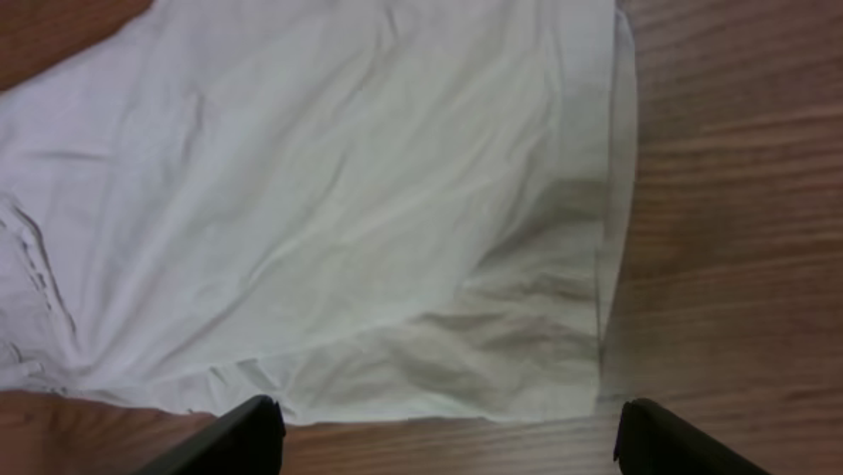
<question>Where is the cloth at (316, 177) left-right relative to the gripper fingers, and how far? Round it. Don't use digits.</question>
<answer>left: nine centimetres</answer>
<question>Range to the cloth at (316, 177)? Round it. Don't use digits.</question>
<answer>thirty-one centimetres</answer>
